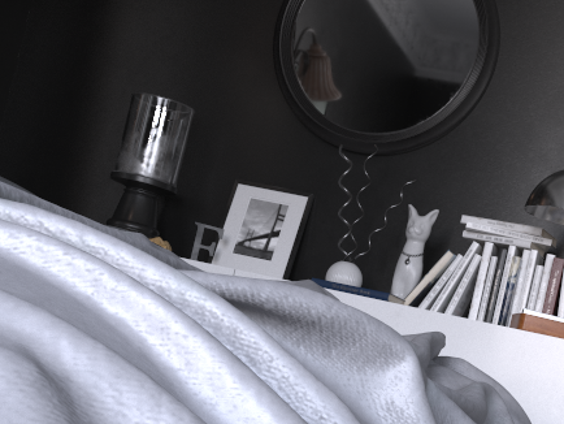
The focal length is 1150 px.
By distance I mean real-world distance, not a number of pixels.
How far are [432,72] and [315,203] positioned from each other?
0.69 m

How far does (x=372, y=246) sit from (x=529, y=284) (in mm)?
774

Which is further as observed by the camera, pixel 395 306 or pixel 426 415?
pixel 395 306

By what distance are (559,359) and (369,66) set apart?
62.1 inches

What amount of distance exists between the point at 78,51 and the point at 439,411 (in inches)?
156

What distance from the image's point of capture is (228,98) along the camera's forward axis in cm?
485

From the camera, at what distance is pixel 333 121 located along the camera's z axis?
4.65m

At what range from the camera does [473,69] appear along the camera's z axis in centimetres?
450

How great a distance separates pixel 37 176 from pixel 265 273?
116 centimetres

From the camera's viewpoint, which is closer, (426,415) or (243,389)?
(243,389)

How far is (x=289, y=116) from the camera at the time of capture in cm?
475

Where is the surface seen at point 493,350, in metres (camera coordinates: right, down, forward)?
(0.68, 0.44, 3.66)

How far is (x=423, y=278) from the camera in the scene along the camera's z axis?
4068 millimetres

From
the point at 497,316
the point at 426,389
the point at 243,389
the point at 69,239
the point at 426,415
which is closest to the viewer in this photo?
the point at 243,389

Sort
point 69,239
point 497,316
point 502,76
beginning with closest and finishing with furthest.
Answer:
point 69,239 < point 497,316 < point 502,76

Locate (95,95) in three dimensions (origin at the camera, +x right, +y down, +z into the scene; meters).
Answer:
(-0.78, -0.48, 5.04)

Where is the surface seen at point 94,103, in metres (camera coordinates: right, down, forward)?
(-0.78, -0.45, 5.04)

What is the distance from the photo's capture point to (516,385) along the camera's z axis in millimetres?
3612

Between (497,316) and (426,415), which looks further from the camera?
(497,316)

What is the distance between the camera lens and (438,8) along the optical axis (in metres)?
4.61

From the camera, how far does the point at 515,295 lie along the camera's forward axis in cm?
400

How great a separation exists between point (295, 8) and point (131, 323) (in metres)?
4.07

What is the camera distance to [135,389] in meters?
0.66
